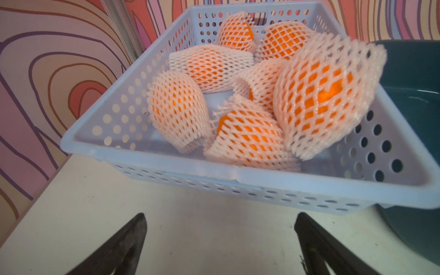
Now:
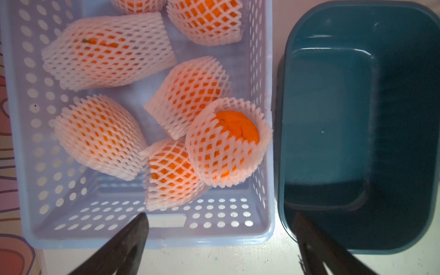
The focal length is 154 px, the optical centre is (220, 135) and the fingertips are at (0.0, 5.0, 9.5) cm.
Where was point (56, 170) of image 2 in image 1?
[128, 113]
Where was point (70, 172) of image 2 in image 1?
[131, 127]
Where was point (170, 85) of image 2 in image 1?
[262, 67]
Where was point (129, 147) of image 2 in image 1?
[198, 120]
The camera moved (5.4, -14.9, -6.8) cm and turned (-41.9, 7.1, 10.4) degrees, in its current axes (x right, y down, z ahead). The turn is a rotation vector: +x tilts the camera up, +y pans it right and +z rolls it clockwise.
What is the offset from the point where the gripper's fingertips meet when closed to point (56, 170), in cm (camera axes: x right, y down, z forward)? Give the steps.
Match in image 1: (128, 113)
Lens distortion: small
Corrected for the turn = (128, 113) rotated by (41.9, -7.1, -10.4) degrees = (25, -24)
Parallax in y = -24 - 170 = -194 px
Pixels from centre = -24 - 135 = -159 px
Depth = (focal length * move down - pixels from centre * move ahead) / parallax = (154 * (-14.9) - (-159) * (-6.8)) / (-194) = (-2294.6 - 1081.2) / (-194) = -3375.8 / (-194) = 17.4 cm
Right of the camera ~ -18.7 cm
Down from the camera ~ 3.7 cm
From the fingertips = (right, down, depth) - fingertips = (-18.7, 3.7, 17.4) - (0.0, 5.0, 9.5) = (-18.7, -1.3, 7.9) cm
Between the fingers? no
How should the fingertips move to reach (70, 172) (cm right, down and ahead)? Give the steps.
Match in image 1: (131, 127)
Lens distortion: small
Corrected for the turn = (131, 127) rotated by (41.9, -7.1, -10.4) degrees = (50, 5)
Parallax in y = 5 - 172 = -167 px
Pixels from centre = 5 - 135 = -130 px
Depth = (focal length * move down - pixels from centre * move ahead) / parallax = (154 * (-14.9) - (-130) * (-6.8)) / (-167) = (-2294.6 - 884) / (-167) = -3178.6 / (-167) = 19.0 cm
Right of the camera ~ -18.7 cm
Down from the camera ~ 4.4 cm
From the fingertips = (right, down, depth) - fingertips = (-18.7, 4.4, 19.0) - (0.0, 5.0, 9.5) = (-18.7, -0.6, 9.5) cm
Between the fingers? no
